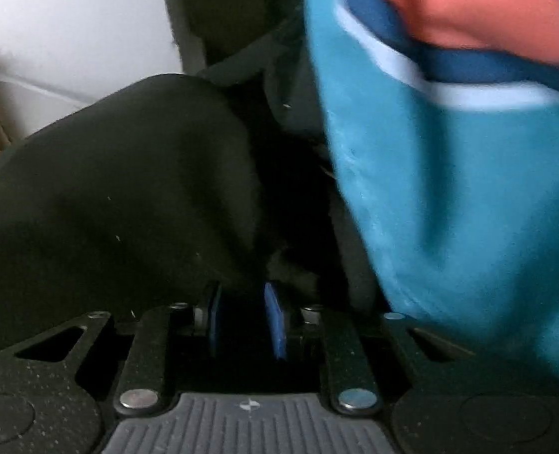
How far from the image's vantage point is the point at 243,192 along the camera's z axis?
202 mm

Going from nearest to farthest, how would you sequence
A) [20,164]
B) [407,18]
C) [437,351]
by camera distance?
1. [437,351]
2. [407,18]
3. [20,164]

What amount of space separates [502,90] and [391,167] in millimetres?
48

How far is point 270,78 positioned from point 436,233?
0.236 m

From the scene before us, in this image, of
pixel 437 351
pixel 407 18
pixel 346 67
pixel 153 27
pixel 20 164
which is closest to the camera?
pixel 437 351

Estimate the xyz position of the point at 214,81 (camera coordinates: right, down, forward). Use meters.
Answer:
(-0.060, -0.136, 0.324)

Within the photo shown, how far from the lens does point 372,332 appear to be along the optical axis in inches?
3.37

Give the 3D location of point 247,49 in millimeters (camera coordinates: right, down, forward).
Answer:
(-29, -170, 326)

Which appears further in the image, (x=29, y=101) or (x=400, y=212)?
(x=29, y=101)

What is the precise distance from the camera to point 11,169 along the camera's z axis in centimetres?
17.8

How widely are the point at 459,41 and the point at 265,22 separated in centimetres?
42.6

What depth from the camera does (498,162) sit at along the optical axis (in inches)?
4.03

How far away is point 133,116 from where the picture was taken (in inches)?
8.97

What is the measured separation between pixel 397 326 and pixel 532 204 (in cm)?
6.2

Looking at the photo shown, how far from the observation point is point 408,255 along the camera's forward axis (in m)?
0.133

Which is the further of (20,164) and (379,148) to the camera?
(20,164)

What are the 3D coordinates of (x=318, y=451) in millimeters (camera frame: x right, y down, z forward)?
(6, 33, 47)

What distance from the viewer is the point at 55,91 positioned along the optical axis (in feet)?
1.000

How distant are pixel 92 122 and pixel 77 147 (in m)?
0.030

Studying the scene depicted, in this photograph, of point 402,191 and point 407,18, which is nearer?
point 407,18

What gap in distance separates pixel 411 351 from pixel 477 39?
9.1 centimetres

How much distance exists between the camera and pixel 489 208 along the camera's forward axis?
0.108 metres

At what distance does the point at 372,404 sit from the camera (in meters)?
0.056
